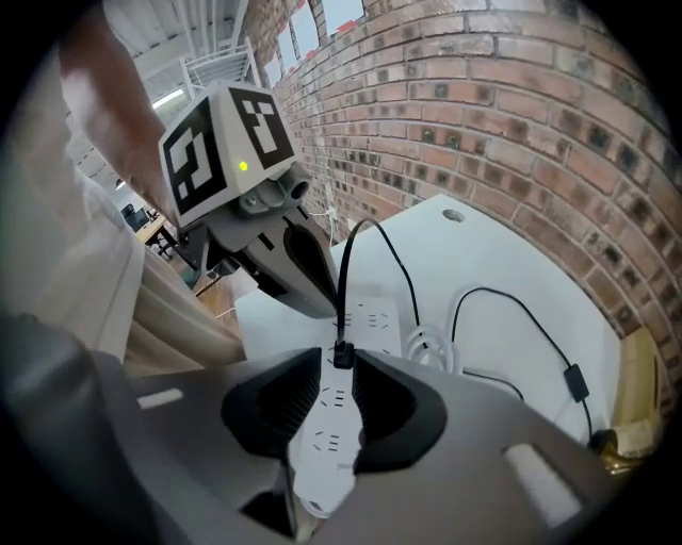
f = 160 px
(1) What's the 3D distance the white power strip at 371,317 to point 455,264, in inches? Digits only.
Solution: 7.5
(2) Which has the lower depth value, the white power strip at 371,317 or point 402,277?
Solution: white power strip at 371,317
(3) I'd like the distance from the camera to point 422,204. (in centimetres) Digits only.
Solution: 37.9
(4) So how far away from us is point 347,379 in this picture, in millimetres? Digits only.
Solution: 142
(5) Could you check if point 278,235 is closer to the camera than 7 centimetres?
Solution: no
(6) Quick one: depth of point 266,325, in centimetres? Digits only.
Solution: 22.5
